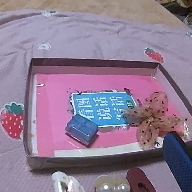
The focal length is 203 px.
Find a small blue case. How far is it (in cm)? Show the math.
Pixel: (81, 130)
Edges: (69, 121), (94, 137)
Size in the image = sqrt((94 - 69)^2 + (137 - 121)^2) = 30 px
Real size ≈ 4.5 cm
Depth = focal length * real size / size in the image = 203 * 4.5 / 30 = 30.4 cm
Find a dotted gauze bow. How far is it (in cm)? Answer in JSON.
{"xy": [152, 121], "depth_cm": 33.2}
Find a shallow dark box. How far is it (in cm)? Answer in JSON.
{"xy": [96, 62], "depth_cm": 43.9}
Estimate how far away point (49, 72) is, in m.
0.426
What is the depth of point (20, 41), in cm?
49.5
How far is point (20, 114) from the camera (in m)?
0.329
